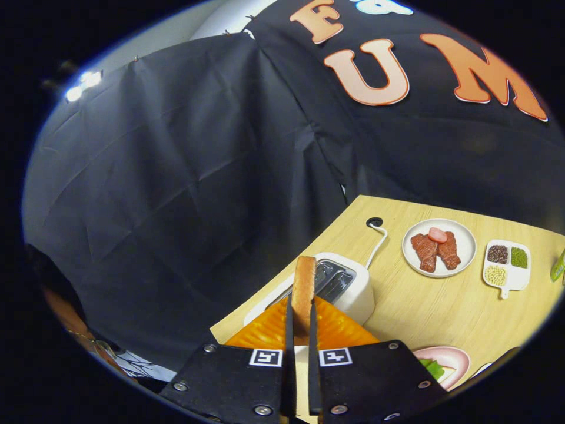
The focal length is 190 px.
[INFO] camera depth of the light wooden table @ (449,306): 22.7 cm
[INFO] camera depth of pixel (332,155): 96.0 cm
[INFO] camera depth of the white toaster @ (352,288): 24.0 cm
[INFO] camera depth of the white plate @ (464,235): 32.3 cm
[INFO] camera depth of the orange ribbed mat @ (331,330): 8.6 cm
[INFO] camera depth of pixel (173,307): 73.5 cm
